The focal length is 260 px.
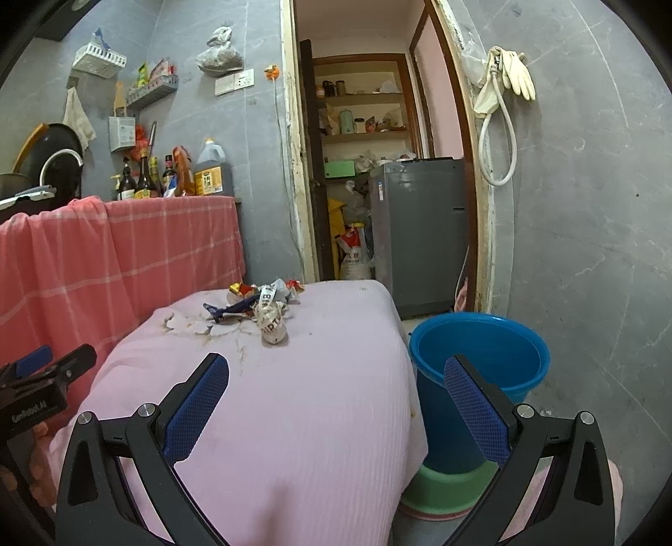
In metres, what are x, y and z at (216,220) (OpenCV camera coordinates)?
(-0.350, -0.179, 0.704)

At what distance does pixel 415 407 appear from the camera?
280mm

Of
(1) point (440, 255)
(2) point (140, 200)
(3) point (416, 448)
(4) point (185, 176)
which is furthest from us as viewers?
(1) point (440, 255)

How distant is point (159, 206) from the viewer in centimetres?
44.8

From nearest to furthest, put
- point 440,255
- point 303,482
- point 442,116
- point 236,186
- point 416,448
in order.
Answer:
point 303,482
point 416,448
point 236,186
point 440,255
point 442,116

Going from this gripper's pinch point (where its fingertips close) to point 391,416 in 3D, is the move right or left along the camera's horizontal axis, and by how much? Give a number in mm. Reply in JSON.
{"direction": "right", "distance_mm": 50}

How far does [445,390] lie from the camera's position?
33.1cm

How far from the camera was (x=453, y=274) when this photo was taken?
51.49 inches

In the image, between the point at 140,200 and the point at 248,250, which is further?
the point at 248,250

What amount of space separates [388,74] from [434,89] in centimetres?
70.6

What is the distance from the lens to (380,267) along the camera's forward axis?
1601 mm

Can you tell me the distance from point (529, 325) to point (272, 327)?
94.6 centimetres

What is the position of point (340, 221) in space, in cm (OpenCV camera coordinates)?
(5.1, -42.4, 182.5)

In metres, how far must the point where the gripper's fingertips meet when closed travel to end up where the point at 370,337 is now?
0.184

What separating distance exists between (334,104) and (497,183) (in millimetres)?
1771

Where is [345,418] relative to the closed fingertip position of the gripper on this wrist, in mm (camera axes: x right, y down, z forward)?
(9, 79, 66)

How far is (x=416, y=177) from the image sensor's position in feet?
3.848

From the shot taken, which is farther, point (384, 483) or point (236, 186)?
point (236, 186)

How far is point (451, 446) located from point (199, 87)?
1.409 meters

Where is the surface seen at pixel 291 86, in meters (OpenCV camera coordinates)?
(-0.158, -0.737, 0.770)

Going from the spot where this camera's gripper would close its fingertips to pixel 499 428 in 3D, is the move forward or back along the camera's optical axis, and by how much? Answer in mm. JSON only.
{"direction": "back", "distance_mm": 71}

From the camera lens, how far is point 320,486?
0.443 ft

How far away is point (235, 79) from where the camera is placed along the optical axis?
742 millimetres

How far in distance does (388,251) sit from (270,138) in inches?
32.27

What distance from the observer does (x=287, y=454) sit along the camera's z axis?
15.7 centimetres

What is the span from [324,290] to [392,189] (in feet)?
2.931

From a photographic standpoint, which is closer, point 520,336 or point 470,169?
point 520,336
